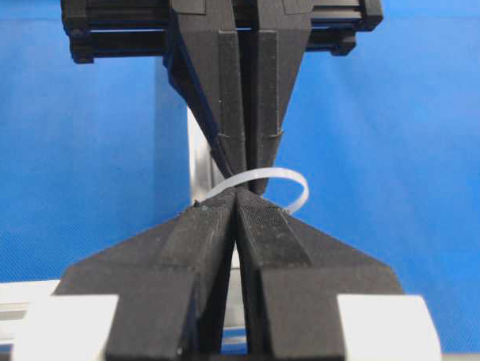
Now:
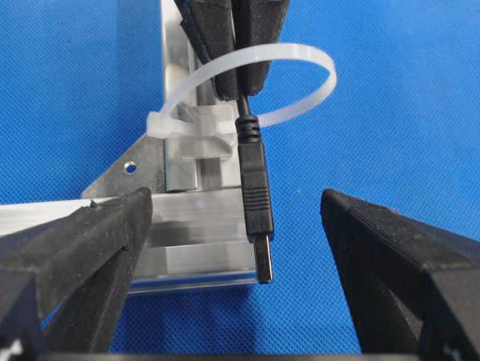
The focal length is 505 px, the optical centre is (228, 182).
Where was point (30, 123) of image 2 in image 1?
[90, 225]
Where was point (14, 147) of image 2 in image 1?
[78, 242]
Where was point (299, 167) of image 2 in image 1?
hidden
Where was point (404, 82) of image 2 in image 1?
[364, 200]
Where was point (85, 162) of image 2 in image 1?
hidden
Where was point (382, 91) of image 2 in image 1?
[349, 206]
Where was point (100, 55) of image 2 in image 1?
[142, 179]
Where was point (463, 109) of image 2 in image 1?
[409, 219]
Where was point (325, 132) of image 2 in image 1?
hidden
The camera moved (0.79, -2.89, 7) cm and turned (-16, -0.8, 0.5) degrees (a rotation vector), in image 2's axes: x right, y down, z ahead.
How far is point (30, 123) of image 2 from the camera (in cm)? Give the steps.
Same point in image 1: (90, 225)
Lens distortion: small
With the camera's turn undone = (90, 225) rotated by (16, 0.8, -0.5) degrees = (95, 84)
Parallax in x = 95 − 30 = 65 px
Pixels from centre = 95 − 228 = -133 px
Depth = (focal length × move right − pixels from centre × move ahead) / parallax = (505 × 0.79 − (-133) × 7) / 65 = (398.95 − (-931)) / 65 = 1329.95 / 65 = 20.5 cm
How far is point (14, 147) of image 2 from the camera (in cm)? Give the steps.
Same point in image 1: (78, 242)
Lens distortion: small
With the camera's turn undone = (78, 242) rotated by (16, 0.8, -0.5) degrees = (85, 101)
Parallax in x = 85 − 14 = 71 px
Pixels from centre = 85 − 228 = -143 px
Depth = (focal length × move right − pixels from centre × move ahead) / parallax = (505 × 0.79 − (-143) × 7) / 71 = (398.95 − (-1001)) / 71 = 1399.95 / 71 = 19.7 cm
